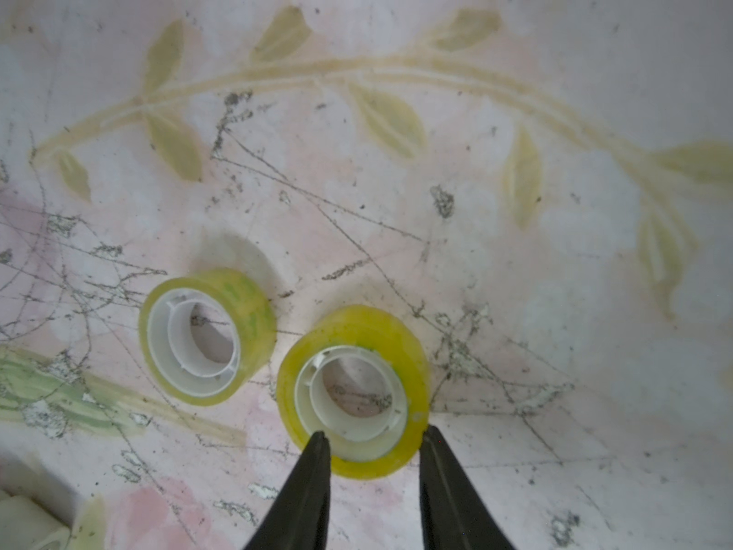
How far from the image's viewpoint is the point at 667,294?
9.0 cm

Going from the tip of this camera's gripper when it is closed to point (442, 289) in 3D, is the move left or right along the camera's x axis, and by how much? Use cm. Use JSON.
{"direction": "right", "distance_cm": 2.3}

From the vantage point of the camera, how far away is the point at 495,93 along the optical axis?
0.296ft

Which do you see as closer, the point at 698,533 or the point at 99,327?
the point at 698,533

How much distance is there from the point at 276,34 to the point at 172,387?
0.12 metres

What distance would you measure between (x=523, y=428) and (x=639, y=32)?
0.375 ft

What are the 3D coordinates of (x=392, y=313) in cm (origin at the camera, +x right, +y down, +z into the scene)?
(0.9, 1.2, 10.7)

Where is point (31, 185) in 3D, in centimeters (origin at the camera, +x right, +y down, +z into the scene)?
(-13.7, -3.4, 12.8)

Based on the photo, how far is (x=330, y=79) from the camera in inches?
3.88

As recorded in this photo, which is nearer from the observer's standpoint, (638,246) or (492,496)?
(638,246)

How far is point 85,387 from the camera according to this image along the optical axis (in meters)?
0.14

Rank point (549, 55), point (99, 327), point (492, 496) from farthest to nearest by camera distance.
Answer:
point (99, 327), point (492, 496), point (549, 55)

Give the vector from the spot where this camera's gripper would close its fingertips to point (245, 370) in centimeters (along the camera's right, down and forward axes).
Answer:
(-4.4, -1.8, 1.1)

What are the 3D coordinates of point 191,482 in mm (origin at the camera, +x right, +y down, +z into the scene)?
(-76, 84, 137)

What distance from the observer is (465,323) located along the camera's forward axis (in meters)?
0.10

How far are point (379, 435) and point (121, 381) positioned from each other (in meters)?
0.12

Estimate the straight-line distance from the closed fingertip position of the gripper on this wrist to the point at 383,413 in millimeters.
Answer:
15

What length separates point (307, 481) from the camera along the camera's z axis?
2.91 inches

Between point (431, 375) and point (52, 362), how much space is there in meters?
0.17

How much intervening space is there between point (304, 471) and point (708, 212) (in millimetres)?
128

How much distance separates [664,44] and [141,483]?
0.24 m

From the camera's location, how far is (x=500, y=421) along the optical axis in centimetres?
10.6

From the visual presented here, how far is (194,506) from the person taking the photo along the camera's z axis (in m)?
0.14

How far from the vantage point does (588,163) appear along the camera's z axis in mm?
88

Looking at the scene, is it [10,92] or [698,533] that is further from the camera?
[10,92]

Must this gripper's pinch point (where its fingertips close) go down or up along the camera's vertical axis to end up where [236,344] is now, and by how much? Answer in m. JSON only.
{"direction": "up", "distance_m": 0.028}

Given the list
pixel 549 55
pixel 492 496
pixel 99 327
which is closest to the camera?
pixel 549 55
